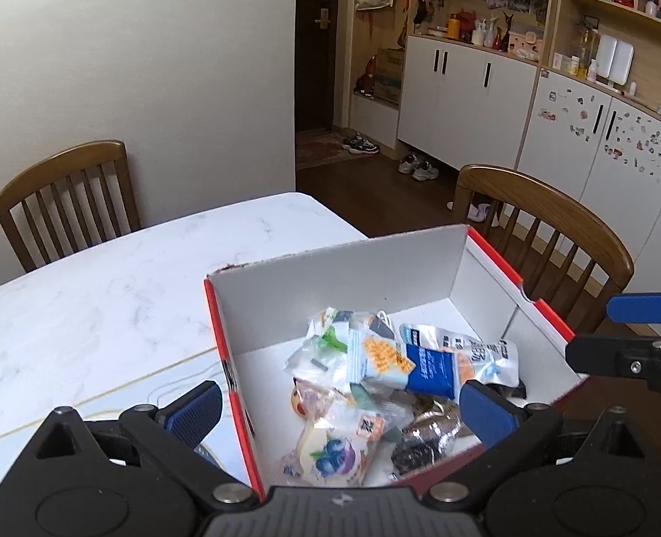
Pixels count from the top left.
depth of pixel [273, 128]
1.25 meters
What's the distance from my viewpoint to pixel [397, 81]?
2.38 meters
pixel [589, 200] further from lens than pixel [211, 447]
(yes/no)
Yes
How far is pixel [116, 331] from me, looking through this camera?
0.39 meters
If I drew a straight line from pixel [116, 331] to pixel [397, 81], how long would it be?
2.55 meters
